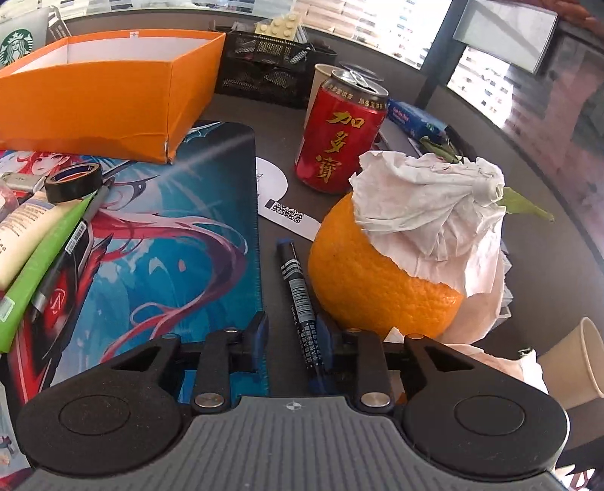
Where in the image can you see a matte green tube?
[38,261]

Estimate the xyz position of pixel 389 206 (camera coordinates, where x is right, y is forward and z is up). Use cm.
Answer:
(3.9, 10.7, 1.8)

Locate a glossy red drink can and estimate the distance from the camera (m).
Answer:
[342,142], 0.230 m

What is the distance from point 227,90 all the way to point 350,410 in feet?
1.506

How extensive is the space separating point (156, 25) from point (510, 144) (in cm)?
62.0

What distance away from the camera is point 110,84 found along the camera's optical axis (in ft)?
0.562

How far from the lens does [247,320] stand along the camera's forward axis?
0.174 metres

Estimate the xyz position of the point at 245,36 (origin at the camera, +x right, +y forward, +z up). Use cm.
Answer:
(-6.8, 33.4, 32.6)

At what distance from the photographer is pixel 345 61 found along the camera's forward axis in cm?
43.3

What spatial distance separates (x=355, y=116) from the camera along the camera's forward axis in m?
0.211

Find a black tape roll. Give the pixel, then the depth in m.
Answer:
(74, 183), 0.166 m

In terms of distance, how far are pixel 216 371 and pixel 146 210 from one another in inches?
7.10

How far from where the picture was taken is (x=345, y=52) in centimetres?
42.0

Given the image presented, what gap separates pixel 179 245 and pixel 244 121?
0.730 ft

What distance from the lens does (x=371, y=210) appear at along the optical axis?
11.2cm

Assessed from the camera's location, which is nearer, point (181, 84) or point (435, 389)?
point (435, 389)

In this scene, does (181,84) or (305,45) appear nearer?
(181,84)

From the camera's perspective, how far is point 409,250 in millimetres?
108

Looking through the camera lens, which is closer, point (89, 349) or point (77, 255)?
point (89, 349)

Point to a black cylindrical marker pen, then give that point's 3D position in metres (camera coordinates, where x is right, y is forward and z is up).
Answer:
(296, 285), at (0.004, 0.187, -0.023)

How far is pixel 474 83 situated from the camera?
34.3 cm
